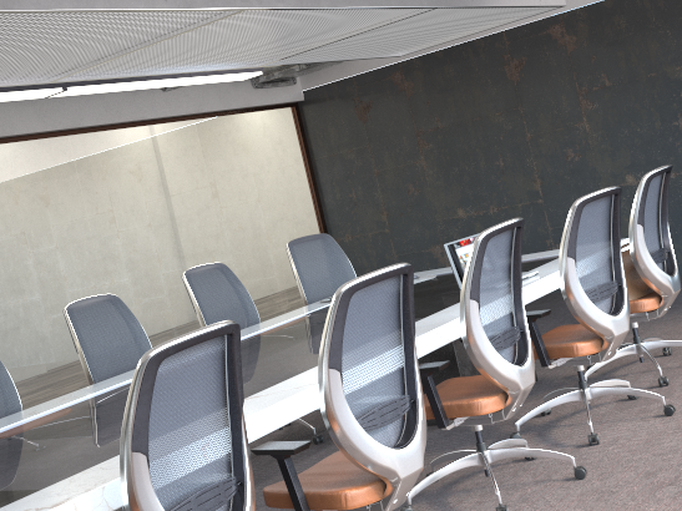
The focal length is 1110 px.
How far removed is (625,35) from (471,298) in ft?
19.1

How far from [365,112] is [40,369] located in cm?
436

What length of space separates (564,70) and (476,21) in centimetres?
305

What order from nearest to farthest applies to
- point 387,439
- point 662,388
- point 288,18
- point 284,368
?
point 387,439 < point 284,368 < point 288,18 < point 662,388

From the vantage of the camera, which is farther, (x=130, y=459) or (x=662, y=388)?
(x=662, y=388)

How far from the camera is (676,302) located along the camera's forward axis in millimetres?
8531

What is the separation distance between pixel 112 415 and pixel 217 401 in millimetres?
1415

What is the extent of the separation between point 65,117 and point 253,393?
5493 mm

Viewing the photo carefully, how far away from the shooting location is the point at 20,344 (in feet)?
28.7

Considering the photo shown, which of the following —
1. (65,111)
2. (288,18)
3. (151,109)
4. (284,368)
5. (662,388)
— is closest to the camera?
(284,368)

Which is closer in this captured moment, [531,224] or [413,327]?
[413,327]

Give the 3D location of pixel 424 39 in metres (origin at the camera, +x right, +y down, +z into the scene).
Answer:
(0.57, -1.49, 7.53)

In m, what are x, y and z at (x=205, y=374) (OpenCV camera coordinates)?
(-0.40, 0.35, 3.31)

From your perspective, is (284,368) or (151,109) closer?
(284,368)

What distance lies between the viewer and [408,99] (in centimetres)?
1106

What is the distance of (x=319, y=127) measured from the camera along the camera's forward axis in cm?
1178

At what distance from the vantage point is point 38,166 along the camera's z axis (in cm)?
911

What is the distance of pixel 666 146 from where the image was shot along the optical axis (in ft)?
31.5

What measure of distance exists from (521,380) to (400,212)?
6.74m

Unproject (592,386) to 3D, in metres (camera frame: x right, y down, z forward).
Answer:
(1.28, 0.66, 5.64)

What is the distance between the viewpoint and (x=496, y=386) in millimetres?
4876

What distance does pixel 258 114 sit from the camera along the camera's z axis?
1139cm

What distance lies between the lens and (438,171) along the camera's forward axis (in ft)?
36.2
